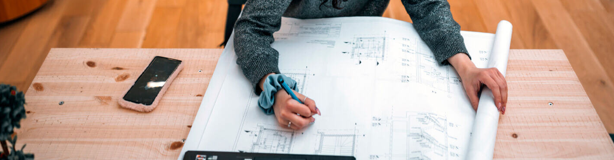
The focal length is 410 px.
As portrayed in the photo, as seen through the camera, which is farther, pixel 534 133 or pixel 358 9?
pixel 358 9

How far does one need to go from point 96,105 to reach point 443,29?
0.71 metres

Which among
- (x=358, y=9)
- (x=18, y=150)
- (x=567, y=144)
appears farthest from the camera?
(x=358, y=9)

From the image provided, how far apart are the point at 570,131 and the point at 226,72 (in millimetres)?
628

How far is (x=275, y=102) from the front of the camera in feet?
2.34

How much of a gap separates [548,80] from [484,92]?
0.52 feet

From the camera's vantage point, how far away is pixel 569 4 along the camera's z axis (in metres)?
2.04

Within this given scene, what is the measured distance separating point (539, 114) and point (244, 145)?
0.52 m

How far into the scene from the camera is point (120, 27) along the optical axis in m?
2.03

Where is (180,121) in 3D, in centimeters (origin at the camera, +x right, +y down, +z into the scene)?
(-22, 7, 73)

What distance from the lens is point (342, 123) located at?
0.68 metres

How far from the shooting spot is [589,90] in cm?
159

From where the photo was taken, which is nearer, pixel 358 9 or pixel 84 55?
pixel 84 55

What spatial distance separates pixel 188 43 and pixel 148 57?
107cm

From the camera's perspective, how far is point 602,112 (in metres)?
1.50

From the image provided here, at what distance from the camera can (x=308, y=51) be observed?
2.80ft

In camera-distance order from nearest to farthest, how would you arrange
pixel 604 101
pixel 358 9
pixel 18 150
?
pixel 18 150
pixel 358 9
pixel 604 101

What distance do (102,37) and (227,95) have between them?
1.50 m

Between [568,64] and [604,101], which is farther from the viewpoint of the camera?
[604,101]

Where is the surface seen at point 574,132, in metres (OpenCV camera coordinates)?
(0.45, 0.09, 0.68)

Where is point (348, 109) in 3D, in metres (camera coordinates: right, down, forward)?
(0.07, 0.05, 0.71)

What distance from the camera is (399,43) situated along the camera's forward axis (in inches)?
34.2

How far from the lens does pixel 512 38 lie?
1.84 m
